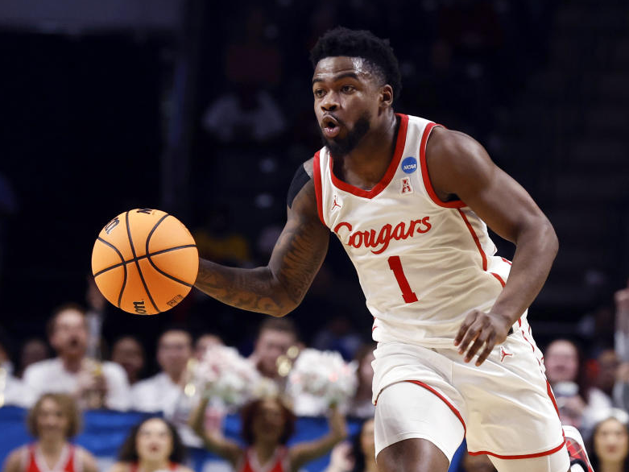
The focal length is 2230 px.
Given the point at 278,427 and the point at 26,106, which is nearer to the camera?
the point at 278,427

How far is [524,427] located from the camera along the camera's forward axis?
907 centimetres

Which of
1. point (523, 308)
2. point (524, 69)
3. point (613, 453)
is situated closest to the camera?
point (523, 308)

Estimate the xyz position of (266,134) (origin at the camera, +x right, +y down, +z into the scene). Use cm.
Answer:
(-50, -108, 2365)

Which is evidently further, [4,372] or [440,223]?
[4,372]

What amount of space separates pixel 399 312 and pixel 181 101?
50.3ft

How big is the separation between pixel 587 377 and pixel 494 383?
8.26m

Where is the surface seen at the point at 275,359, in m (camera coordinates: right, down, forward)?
(-0.30, 0.94, 16.99)

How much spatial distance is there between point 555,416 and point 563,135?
52.3ft

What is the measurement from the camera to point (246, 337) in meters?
21.3

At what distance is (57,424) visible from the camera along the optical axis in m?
15.3

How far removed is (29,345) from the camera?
18.6 metres

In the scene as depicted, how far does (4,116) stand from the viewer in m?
26.5

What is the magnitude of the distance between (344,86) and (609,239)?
51.1 feet

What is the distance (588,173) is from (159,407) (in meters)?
9.49

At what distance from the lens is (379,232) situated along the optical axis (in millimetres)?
8932

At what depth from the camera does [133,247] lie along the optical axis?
910cm

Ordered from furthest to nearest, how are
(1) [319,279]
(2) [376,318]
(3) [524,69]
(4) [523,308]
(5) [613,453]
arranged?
(3) [524,69]
(1) [319,279]
(5) [613,453]
(2) [376,318]
(4) [523,308]

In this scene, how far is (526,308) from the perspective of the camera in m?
8.22

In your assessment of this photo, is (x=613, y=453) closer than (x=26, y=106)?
Yes

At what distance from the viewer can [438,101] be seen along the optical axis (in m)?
22.5

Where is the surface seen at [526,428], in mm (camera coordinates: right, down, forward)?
(861, 784, 9073)

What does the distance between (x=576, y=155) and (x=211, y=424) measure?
10687 mm
